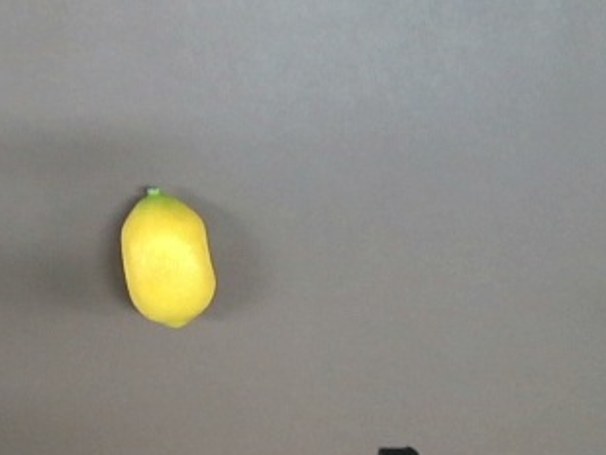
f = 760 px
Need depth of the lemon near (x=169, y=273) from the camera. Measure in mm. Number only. 476
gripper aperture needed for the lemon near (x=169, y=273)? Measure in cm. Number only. 5.4
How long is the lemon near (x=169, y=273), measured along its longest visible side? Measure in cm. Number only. 9.3
